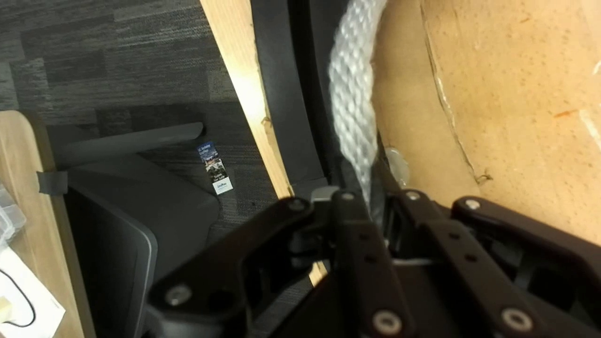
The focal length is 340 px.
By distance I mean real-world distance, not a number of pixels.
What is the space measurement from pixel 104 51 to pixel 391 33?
4.905 feet

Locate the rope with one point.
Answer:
(351,80)

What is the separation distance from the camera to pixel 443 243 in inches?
3.69

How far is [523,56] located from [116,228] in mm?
972

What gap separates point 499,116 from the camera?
0.241m

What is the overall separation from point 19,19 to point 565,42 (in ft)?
6.831

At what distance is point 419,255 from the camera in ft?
0.345

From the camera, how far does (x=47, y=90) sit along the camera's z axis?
5.118 ft

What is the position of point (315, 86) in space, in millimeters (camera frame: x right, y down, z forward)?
(8, -51, 207)

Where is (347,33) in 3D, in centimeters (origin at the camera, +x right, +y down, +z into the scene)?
(2.1, -6.2, 15.4)

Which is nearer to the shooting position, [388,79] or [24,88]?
[388,79]

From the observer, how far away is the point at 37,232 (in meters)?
0.589

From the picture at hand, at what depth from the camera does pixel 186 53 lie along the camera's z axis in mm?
1260

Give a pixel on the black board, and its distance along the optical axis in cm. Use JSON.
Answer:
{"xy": [281, 103], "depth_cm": 21.3}

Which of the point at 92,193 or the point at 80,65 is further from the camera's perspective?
the point at 80,65

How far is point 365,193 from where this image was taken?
0.150m

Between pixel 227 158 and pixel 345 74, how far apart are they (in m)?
1.142

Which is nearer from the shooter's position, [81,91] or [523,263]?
[523,263]

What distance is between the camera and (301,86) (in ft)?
0.677
